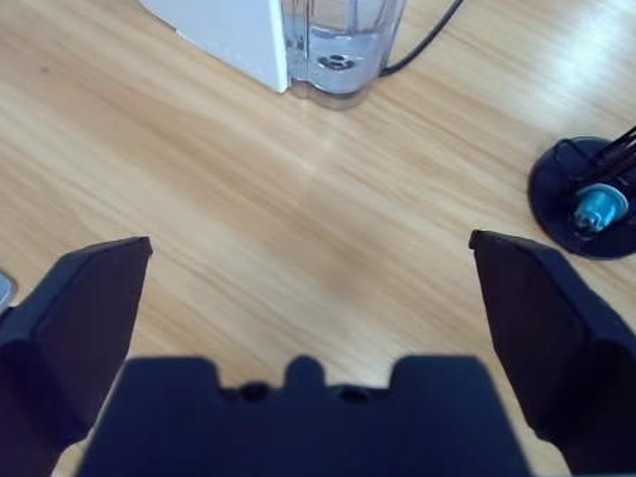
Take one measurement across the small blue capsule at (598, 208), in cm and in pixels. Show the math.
True span ≈ 3.5 cm
Opposite edges: (584, 187), (609, 225)
Span in the image = sqrt((609 - 584)^2 + (225 - 187)^2) = 45 px
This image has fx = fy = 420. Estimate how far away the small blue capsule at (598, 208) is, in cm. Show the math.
Depth = focal length * true span / span in the image = 420 * 3.5 / 45 = 32.7 cm
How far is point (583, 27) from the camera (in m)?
0.400
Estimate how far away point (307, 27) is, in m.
0.300
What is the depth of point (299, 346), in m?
0.336
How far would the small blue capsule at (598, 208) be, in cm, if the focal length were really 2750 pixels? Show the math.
Depth = focal length * true span / span in the image = 2750 * 3.5 / 45 = 213.9 cm
